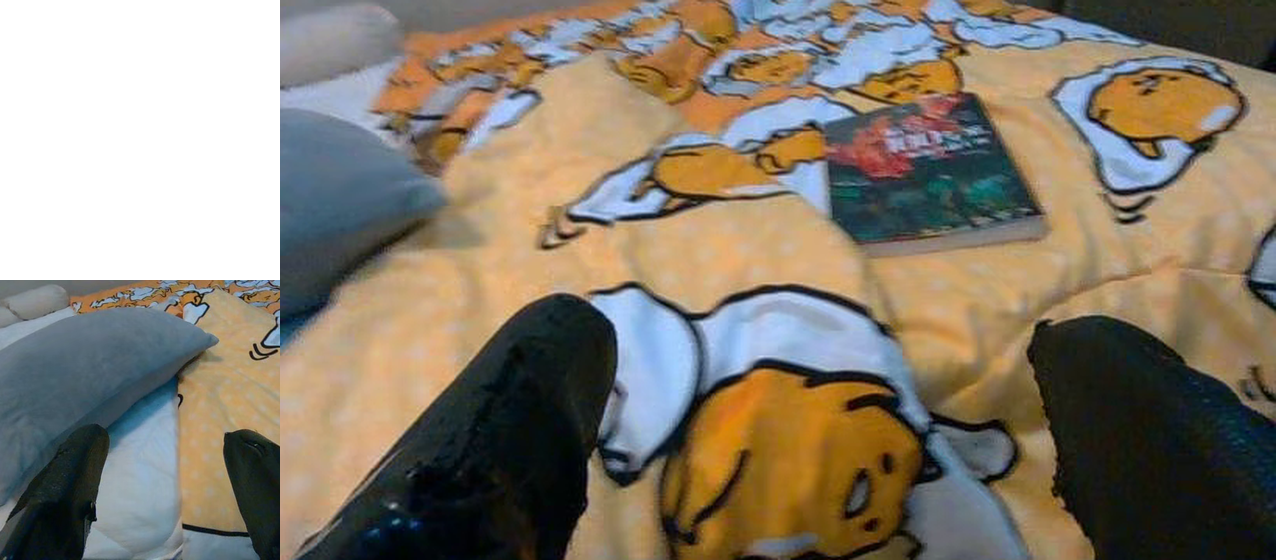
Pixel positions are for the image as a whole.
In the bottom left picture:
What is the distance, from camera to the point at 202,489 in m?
0.288

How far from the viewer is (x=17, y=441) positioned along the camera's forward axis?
0.257m

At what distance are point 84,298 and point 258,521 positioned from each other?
1290 millimetres

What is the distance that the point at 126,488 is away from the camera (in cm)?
30.3

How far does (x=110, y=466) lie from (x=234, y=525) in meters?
0.173

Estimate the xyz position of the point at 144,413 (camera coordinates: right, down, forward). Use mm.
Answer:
(8, -10, 378)

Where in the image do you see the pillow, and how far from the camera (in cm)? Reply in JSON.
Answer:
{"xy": [64, 385], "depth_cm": 28.5}

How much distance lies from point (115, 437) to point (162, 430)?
70 mm

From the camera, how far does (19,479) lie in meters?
0.254

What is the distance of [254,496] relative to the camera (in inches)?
3.02

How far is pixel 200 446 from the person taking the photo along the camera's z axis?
12.37 inches

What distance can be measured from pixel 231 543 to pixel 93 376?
0.868 ft

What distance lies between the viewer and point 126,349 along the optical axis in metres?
0.330

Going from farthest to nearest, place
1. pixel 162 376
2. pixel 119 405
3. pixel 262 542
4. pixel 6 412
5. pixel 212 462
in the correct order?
pixel 162 376 → pixel 119 405 → pixel 212 462 → pixel 6 412 → pixel 262 542

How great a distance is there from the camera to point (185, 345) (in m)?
0.383

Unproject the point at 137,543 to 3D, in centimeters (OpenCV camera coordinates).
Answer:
(-0.3, 14.4, 27.5)

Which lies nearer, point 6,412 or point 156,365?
point 6,412

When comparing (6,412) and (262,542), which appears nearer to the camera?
(262,542)
